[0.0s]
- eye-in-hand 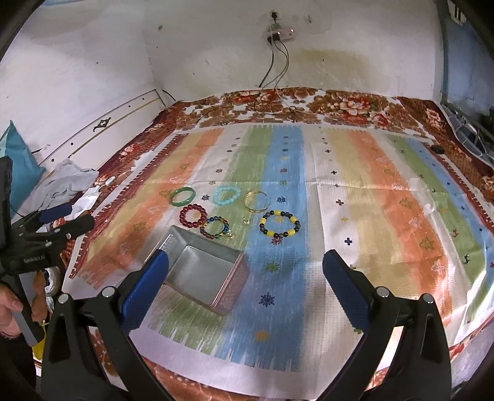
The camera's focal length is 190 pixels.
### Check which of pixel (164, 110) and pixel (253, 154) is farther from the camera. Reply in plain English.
Pixel (164, 110), it's more distant.

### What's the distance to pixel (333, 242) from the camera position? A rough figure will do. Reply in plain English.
Looks like 32 cm.

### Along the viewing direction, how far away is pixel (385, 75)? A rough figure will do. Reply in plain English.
The depth is 75 cm.

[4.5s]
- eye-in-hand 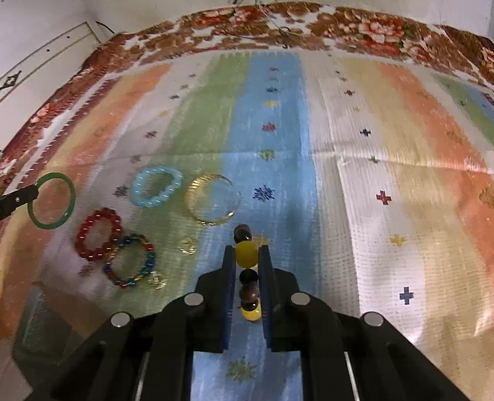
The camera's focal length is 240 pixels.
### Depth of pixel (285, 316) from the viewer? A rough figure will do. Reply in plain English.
Estimated at 7 cm.

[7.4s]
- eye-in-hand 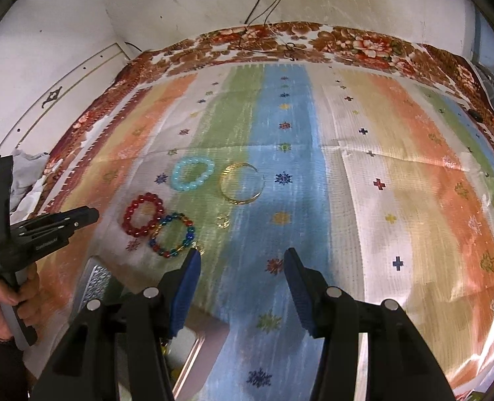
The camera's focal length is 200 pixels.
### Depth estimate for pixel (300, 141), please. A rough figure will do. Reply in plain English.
Maybe 30 cm.

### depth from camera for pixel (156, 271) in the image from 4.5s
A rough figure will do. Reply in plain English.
Looks like 22 cm.

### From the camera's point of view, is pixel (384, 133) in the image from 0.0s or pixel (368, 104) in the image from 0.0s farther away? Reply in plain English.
Pixel (368, 104) in the image from 0.0s is further away.

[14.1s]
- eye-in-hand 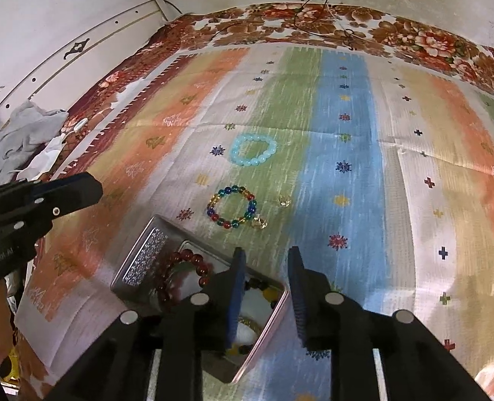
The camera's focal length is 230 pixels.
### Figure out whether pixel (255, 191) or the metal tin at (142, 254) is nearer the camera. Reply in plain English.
That's the metal tin at (142, 254).

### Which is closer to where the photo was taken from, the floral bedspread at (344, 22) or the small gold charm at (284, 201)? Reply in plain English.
The small gold charm is closer.

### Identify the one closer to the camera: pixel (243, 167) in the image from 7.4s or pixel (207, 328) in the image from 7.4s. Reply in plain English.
The closer one is pixel (207, 328) in the image from 7.4s.

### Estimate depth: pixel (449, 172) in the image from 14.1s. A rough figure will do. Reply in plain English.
It's about 27 cm away.

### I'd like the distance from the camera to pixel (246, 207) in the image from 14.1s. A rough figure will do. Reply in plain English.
About 29 cm from the camera.

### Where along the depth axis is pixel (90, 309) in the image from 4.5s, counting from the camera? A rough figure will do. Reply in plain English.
Looks like 19 cm.

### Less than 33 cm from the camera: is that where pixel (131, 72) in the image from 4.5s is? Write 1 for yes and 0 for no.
0

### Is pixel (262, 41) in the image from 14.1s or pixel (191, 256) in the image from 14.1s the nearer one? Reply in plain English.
Pixel (191, 256) in the image from 14.1s is closer to the camera.

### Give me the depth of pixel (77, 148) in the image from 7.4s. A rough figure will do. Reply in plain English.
Its depth is about 46 cm.

